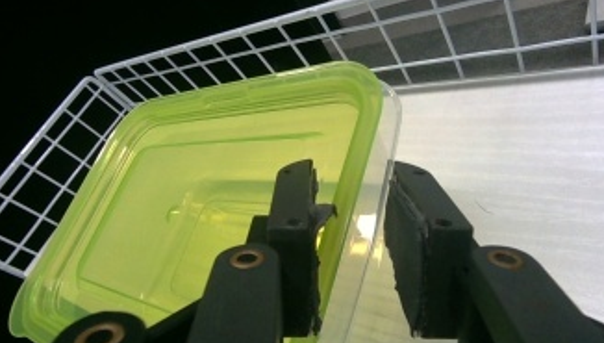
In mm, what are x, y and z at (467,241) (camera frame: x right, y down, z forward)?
(30, 13, 71)

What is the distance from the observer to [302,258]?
0.075 meters

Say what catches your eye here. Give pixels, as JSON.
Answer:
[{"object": "container", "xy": [204, 210]}]

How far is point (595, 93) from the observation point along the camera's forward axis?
0.137m

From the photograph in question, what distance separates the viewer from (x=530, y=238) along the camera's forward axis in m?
0.122

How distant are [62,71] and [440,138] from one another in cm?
116.3

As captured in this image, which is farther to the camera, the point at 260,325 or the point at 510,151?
the point at 510,151

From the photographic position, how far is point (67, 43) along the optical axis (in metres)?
1.073

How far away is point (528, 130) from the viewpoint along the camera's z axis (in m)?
0.143

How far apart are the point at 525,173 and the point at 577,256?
0.033 metres

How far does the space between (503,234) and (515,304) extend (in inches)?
3.07

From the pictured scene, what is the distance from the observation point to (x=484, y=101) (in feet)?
0.530

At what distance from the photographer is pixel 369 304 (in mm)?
137

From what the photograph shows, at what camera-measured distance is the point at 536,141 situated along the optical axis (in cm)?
13.9

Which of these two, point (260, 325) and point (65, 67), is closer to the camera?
point (260, 325)

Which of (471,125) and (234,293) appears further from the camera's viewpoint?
(471,125)

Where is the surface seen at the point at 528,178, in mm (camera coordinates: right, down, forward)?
(77, 3, 133)

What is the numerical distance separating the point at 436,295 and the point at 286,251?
2.9cm
